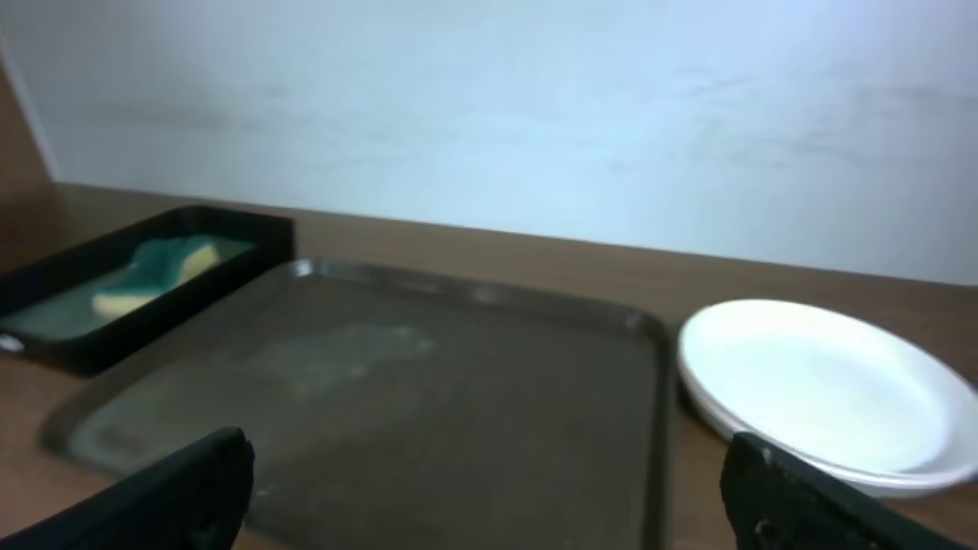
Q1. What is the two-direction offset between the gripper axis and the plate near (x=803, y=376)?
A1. Right: 24.3 cm; down: 15.8 cm

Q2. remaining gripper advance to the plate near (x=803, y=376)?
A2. Approximately 24.1 cm

